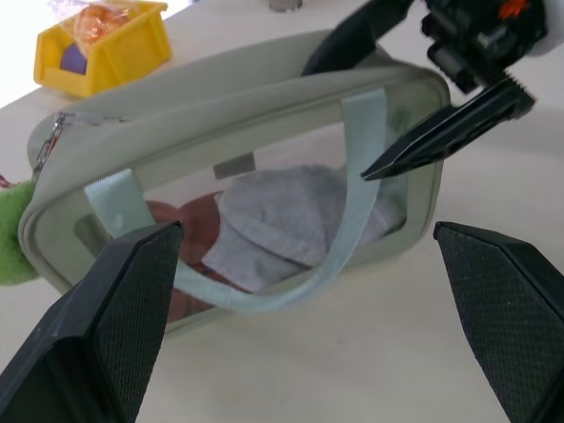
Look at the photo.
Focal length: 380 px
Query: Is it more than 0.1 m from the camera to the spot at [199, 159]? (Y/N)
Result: Y
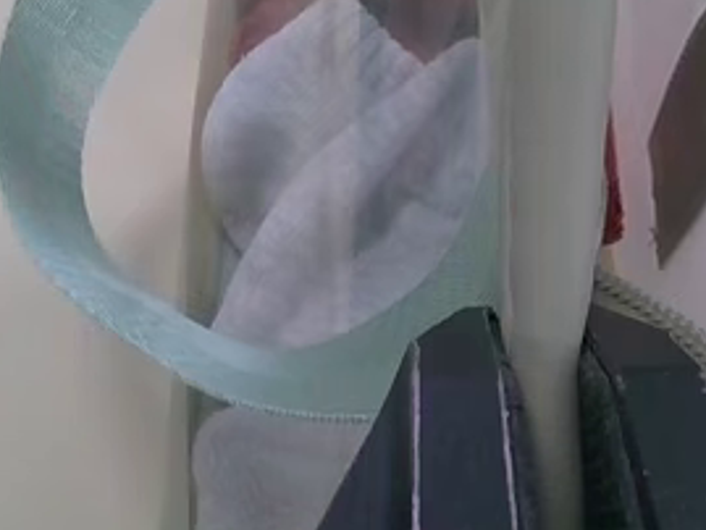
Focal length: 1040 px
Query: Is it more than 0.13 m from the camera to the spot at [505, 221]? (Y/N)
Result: N
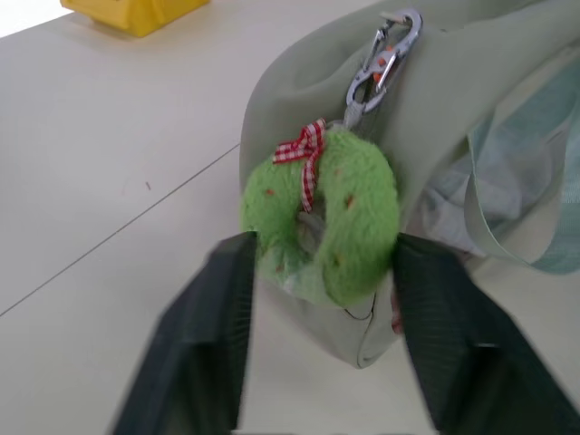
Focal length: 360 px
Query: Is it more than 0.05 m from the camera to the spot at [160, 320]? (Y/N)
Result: Y
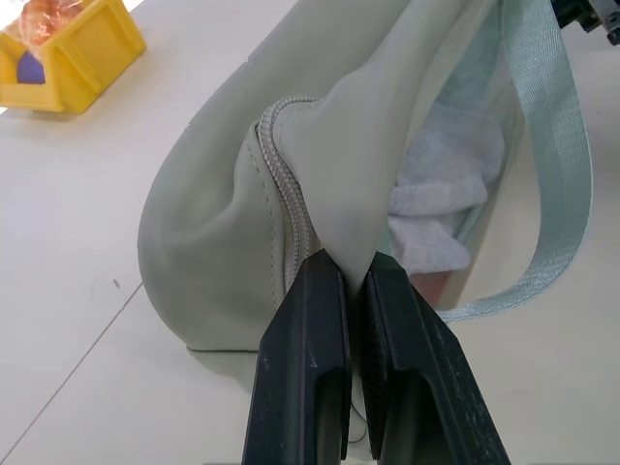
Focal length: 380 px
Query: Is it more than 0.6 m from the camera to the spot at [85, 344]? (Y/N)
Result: N
